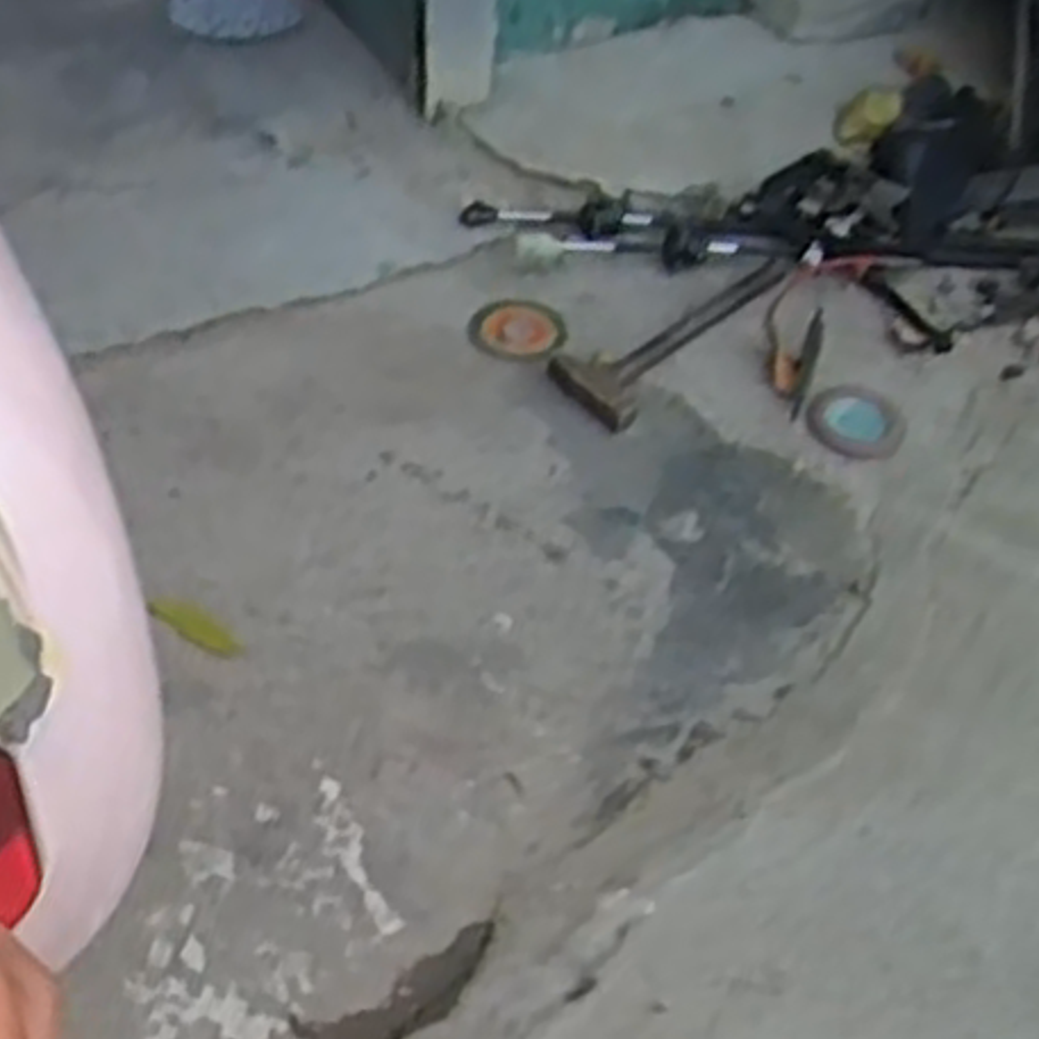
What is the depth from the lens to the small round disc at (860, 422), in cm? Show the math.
Edge pixels: (806, 422), (904, 422)
Physical size across the line of sight ≈ 9.0 cm
Size in pixels = 904 - 806 = 98 px
Focal length ≈ 1490 px
Distance = focal length · physical size / size in pixels = 1490 · 9.0 / 98 = 136.8 cm
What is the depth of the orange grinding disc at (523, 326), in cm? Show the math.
Edge pixels: (467, 329), (566, 329)
Physical size across the line of sight ≈ 9.2 cm
Size in pixels = 566 - 467 = 99 px
Distance = focal length · physical size / size in pixels = 1490 · 9.2 / 99 = 138.5 cm
